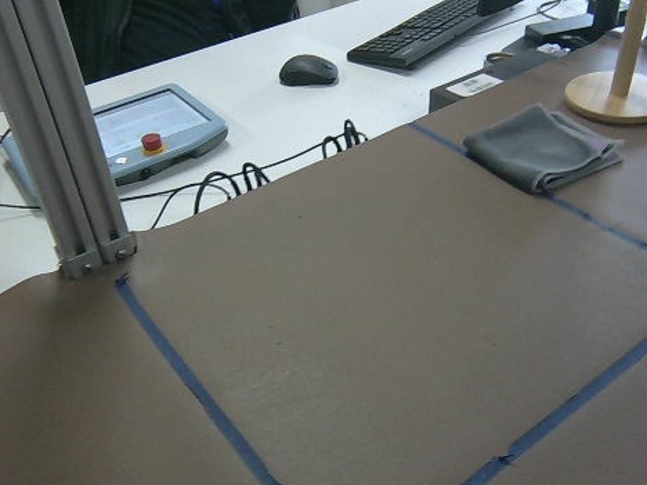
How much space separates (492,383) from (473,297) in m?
0.09

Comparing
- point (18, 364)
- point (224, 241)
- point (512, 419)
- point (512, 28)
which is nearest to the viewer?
point (512, 419)

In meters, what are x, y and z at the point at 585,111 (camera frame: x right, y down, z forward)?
(0.309, -0.155, 0.761)

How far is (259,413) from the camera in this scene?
45.0 cm

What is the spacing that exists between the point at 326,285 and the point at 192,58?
83.9 cm

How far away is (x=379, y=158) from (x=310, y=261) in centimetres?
19.6

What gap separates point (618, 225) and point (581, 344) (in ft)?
0.55

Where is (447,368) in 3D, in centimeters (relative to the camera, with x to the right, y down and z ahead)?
(9.2, 9.3, 47.1)

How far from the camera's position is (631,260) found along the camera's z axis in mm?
554

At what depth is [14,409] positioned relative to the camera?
472 mm

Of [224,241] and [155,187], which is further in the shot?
[155,187]

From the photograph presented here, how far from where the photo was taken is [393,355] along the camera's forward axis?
1.592 ft

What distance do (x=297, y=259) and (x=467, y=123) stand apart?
0.31 metres

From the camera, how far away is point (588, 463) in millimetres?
398

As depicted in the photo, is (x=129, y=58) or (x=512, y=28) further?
(x=129, y=58)

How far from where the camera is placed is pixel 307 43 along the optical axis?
1281 mm

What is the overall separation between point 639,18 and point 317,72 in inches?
21.30

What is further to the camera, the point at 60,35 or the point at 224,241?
the point at 224,241

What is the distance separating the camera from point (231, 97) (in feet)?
3.62

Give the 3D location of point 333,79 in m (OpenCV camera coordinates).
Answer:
(0.018, -0.281, 1.121)

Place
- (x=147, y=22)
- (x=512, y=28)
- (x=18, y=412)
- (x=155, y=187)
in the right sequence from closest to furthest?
(x=18, y=412) < (x=155, y=187) < (x=512, y=28) < (x=147, y=22)

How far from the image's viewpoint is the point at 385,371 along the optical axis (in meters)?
0.47

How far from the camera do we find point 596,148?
677 millimetres
